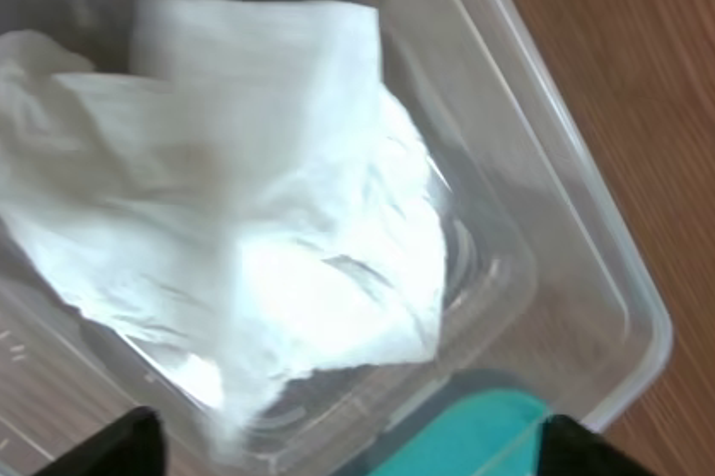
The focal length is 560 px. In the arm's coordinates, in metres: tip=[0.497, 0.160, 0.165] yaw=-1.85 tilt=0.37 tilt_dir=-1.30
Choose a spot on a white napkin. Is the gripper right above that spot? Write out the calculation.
White napkin: pixel (202, 188)
Where the gripper would land: (247, 242)
Gap right in the picture ~ -0.016 m
Gap up in the picture ~ 0.023 m
Picture right, in the arm's axes = (cos(yaw), sin(yaw)) = (cos(-1.85), sin(-1.85)) = (-0.276, -0.961)
Picture up, in the arm's axes = (-sin(yaw), cos(yaw)) = (0.961, -0.276)
Move = gap right * picture right + gap up * picture up = -0.016 * (-0.276, -0.961) + 0.023 * (0.961, -0.276) = (0.027, 0.009) m
Target = tip + move = (0.497, 0.160) + (0.027, 0.009) = (0.524, 0.169) m
Distance to move = sqrt(0.027**2 + 0.009**2) = 0.028 m
Lined up (within 0.02 m)? 0.028 >= 0.02, so no
